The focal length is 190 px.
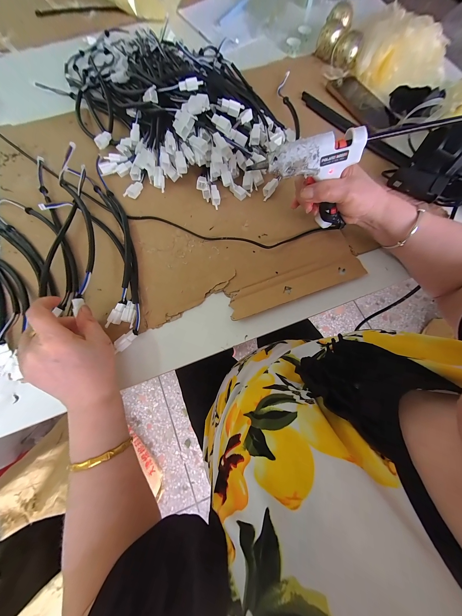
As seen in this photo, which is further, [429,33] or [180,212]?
[429,33]

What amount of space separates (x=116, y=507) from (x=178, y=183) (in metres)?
0.445

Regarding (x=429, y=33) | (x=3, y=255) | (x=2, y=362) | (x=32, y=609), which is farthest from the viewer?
(x=32, y=609)

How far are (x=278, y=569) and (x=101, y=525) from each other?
0.169 meters

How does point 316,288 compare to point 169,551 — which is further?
point 316,288

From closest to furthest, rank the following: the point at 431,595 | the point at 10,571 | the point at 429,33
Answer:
the point at 431,595 → the point at 429,33 → the point at 10,571

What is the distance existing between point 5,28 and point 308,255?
97.5cm

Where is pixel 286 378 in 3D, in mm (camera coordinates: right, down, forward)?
(60, 76, 207)

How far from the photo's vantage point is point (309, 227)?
325mm

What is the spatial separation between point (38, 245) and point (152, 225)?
0.187 metres

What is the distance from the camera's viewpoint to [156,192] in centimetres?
35.0

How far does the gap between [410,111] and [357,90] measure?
0.137 meters

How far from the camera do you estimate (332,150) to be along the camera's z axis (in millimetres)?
208

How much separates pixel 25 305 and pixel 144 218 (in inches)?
8.68

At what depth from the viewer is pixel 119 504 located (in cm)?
18.5

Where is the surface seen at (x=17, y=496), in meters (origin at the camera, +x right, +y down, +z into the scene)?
(-0.613, 0.543, 0.557)

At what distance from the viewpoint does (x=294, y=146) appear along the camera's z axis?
20.5 centimetres

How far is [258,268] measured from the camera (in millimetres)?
307

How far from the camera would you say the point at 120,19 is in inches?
20.39

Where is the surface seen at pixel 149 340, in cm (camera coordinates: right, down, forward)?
(-12.2, 4.9, 29.1)

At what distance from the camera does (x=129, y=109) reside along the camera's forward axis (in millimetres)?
361

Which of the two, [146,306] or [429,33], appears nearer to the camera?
[146,306]

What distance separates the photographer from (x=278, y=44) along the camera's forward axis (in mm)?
496
